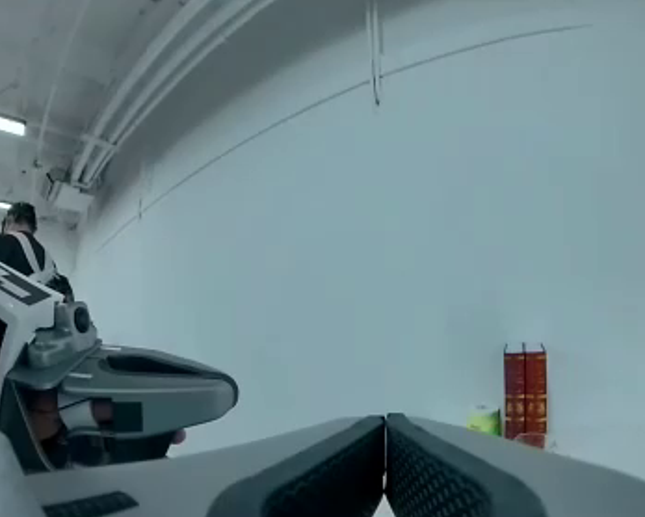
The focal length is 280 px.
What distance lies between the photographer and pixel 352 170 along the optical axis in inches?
43.09

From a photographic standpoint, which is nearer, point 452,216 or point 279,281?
point 452,216

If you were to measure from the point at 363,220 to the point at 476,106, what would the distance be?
583mm

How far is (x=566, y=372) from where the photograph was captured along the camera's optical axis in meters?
0.553

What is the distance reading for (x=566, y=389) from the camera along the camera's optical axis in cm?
54.4

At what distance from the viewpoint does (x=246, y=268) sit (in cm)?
139.8

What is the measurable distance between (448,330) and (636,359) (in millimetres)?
566

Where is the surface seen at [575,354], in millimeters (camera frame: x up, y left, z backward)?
(-264, -681, -546)

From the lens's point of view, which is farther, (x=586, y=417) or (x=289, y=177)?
(x=289, y=177)

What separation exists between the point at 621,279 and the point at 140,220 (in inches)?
125.01

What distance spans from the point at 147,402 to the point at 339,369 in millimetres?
945

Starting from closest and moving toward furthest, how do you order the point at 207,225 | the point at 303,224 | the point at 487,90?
the point at 487,90, the point at 303,224, the point at 207,225

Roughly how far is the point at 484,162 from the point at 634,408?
88.2cm

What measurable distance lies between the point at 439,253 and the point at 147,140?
3.152m

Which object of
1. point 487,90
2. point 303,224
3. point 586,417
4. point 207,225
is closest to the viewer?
point 586,417

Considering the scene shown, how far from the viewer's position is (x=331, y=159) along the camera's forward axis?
3.825 feet

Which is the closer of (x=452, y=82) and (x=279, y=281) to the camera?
(x=452, y=82)

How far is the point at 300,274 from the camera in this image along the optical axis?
1179mm

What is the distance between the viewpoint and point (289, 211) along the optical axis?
49.94 inches

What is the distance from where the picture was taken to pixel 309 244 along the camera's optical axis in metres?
1.170

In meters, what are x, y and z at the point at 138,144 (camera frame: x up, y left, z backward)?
(1.268, 2.099, -2.913)

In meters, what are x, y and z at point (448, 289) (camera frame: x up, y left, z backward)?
(-0.095, -0.390, -0.805)

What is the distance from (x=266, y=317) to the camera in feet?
4.177
